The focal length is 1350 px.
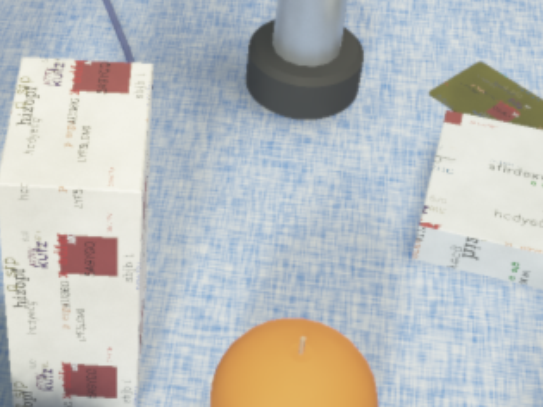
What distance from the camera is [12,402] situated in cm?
69.1

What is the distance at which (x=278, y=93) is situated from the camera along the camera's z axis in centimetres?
85.3

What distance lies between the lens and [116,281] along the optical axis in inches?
24.15

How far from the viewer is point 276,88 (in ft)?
2.792

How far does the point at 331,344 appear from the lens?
25.38 inches

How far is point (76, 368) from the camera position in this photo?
657mm

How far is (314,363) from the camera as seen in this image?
63.3 cm

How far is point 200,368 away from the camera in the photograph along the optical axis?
0.718 metres
